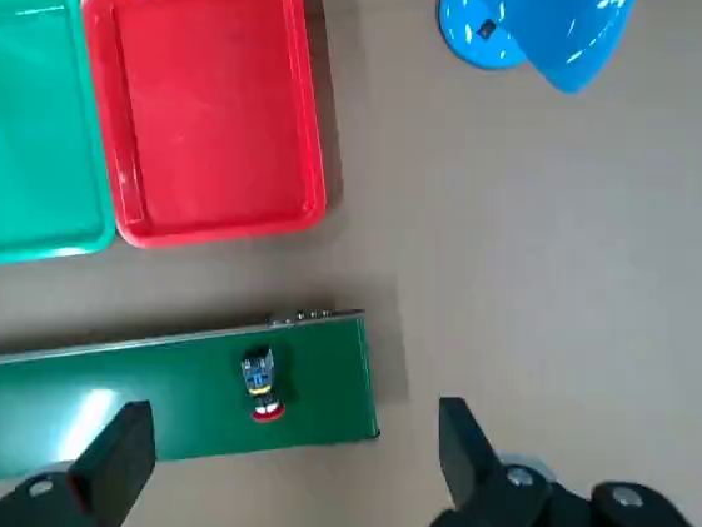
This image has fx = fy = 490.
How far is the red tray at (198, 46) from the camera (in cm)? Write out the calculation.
Physical size ≈ 26.0 cm
Opposite edges: (100, 114), (312, 86)
Size in the image = √((312 − 100)² + (114 − 86)²) = 214 px
Distance = focal length × physical size / size in the image = 490 × 26.0 / 214 = 59.5 cm
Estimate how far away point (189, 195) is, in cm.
62.2
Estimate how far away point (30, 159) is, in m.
0.621
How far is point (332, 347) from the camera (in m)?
0.572
